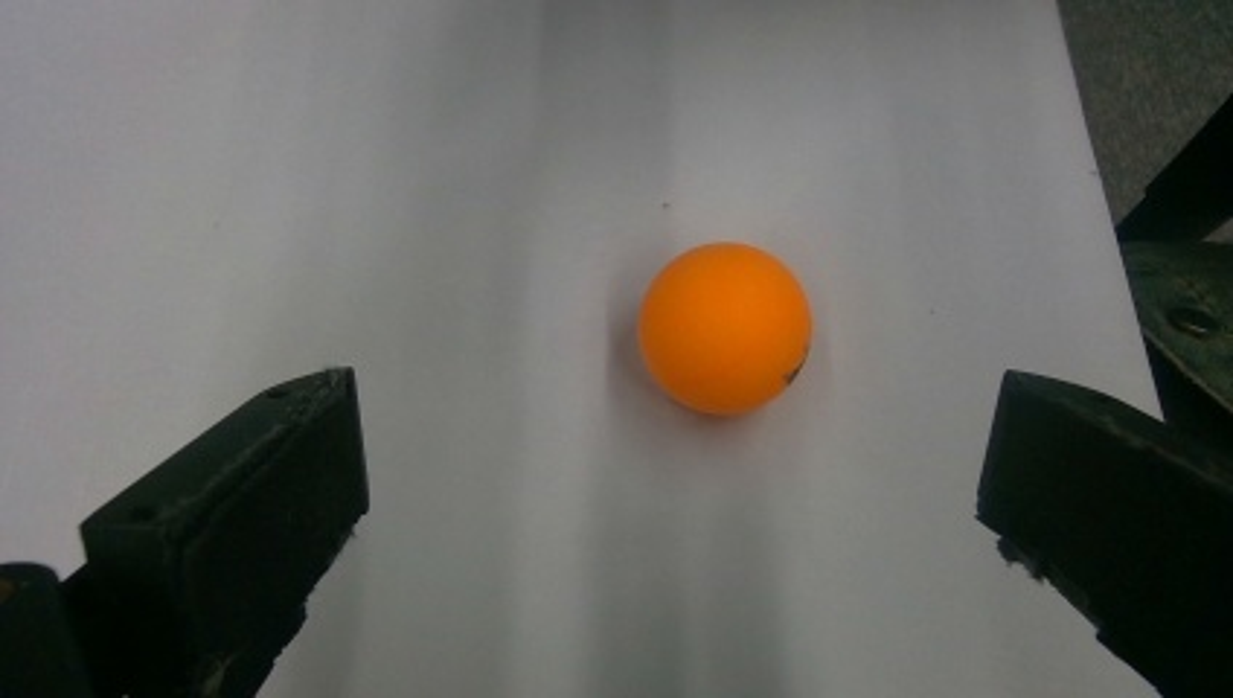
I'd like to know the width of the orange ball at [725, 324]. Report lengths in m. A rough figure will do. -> About 0.04 m
